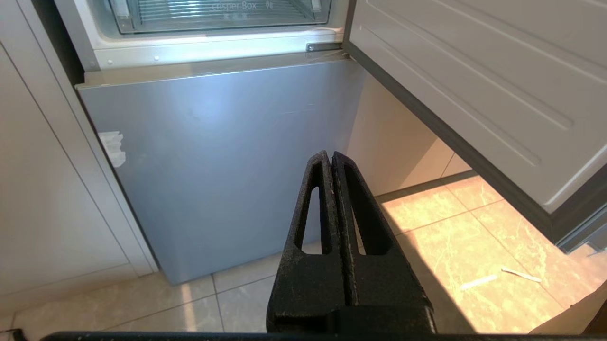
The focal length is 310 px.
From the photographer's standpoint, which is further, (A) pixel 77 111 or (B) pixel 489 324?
(B) pixel 489 324

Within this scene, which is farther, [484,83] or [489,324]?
[489,324]

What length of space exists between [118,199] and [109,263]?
0.305 metres

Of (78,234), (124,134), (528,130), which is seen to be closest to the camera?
(528,130)

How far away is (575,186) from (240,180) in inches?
27.92

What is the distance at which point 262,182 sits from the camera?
2.933ft

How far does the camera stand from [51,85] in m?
0.598

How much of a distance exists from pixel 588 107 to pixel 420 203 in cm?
122.7

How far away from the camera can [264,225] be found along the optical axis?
1.044m

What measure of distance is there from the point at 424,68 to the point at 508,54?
5.31 inches

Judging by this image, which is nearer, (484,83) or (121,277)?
(484,83)

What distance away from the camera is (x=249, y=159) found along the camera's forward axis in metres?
0.815

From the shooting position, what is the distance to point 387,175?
1286 mm

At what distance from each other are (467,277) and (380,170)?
564 mm

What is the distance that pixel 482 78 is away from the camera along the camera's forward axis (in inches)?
15.71

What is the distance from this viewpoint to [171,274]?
1028 millimetres

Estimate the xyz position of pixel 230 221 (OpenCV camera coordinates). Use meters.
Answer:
(-0.238, 0.160, 0.961)

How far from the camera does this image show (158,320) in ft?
3.344

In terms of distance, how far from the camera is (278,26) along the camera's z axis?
0.702 m

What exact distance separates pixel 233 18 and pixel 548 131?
0.617 m

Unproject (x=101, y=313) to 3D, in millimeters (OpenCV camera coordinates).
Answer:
(-693, 484, 1018)

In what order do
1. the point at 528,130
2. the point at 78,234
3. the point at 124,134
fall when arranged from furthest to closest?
the point at 78,234 > the point at 124,134 > the point at 528,130

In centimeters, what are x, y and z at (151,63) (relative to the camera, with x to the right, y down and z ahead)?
(-31.9, -22.4, 62.7)
